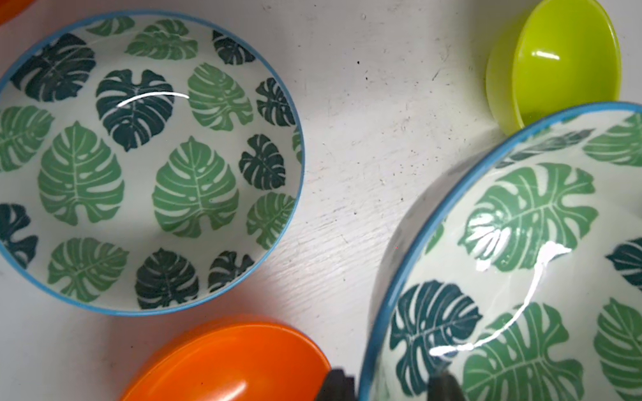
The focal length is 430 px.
- If I drew a straight line from pixel (64, 312) to the held leaf bowl near (554, 303), how long would it be, in mm? No need to be exact. Number only.
= 231
- Based on this photo, what's the distance between pixel (127, 99) and pixel (387, 370), in mm? No need to be exact. Number only.
= 172
- I'd like to know the distance between pixel (173, 48) and pixel (25, 111). (Unit: mm) No need to be exact. Number only.
= 58
- How far off is the held leaf bowl near (554, 303) from whoever took this picture, in mm? No need to be exact. Number only.
= 149
